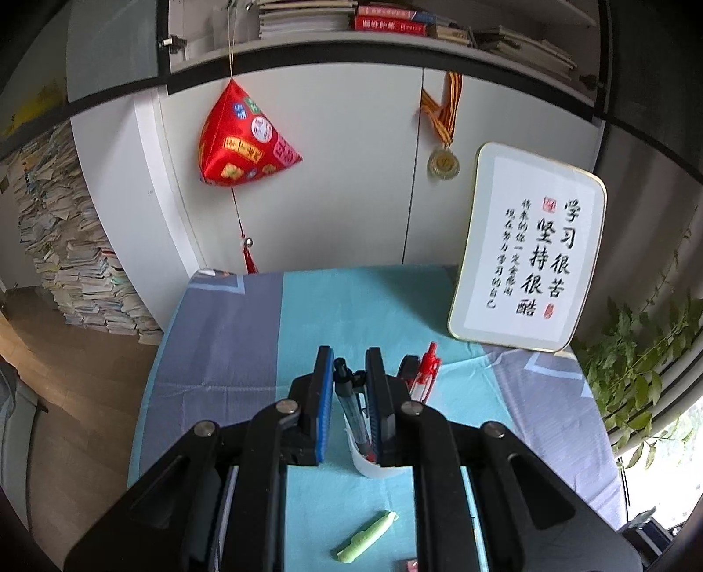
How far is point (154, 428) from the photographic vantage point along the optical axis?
0.696 ft

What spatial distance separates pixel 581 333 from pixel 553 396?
1.848 ft

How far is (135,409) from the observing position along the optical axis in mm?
665

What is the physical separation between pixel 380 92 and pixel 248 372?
49.0 centimetres

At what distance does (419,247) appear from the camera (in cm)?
63.9

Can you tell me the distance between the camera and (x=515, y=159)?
9.25 inches

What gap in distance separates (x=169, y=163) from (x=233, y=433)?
59.7cm

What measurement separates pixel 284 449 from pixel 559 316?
354mm

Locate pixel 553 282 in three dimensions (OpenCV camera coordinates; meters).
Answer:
(0.246, -0.006, 0.264)

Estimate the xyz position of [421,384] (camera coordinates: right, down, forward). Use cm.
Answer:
(4.7, 6.7, 17.4)

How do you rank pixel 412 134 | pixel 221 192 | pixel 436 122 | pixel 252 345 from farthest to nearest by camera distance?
pixel 221 192 → pixel 412 134 → pixel 436 122 → pixel 252 345

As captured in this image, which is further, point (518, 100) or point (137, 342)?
point (137, 342)

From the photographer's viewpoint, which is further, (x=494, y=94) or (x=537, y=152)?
(x=537, y=152)

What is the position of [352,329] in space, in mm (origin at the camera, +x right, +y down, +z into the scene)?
(-1, 52, 328)

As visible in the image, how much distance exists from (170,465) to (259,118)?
457 mm

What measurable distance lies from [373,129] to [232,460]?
518 mm

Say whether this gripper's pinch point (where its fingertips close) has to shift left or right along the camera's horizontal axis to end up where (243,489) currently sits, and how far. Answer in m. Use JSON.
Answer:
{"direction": "left", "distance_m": 0.025}

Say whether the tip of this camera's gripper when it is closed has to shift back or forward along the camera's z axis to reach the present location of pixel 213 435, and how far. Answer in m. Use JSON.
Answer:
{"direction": "back", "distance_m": 0.067}

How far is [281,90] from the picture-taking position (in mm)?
373

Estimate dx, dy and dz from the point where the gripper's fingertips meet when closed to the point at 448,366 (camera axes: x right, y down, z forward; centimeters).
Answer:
(11.0, 5.6, 15.8)

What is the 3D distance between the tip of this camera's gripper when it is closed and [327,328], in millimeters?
203

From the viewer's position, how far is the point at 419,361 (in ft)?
0.574

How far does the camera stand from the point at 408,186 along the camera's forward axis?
0.529 m

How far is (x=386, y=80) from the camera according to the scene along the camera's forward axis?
37.5cm

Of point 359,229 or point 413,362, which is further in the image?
point 359,229

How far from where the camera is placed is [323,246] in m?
0.621

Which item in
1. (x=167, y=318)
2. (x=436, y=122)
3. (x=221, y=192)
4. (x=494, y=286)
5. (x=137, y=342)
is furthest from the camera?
(x=137, y=342)
